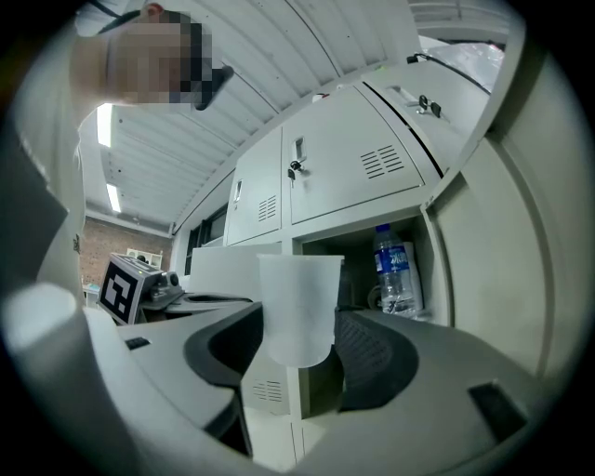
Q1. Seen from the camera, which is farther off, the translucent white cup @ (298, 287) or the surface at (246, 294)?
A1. The farther one is the surface at (246, 294).

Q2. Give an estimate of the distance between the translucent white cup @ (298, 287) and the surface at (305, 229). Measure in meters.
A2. The distance is about 0.210 meters.

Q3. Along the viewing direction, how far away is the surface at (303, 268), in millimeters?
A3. About 79 millimeters from the camera.

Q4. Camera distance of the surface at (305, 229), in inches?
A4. Roughly 11.2 inches from the viewpoint.

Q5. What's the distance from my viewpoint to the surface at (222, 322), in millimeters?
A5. The camera is 57 millimeters from the surface at (222, 322).

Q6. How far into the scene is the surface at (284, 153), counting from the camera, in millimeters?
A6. 391 millimeters, roughly.

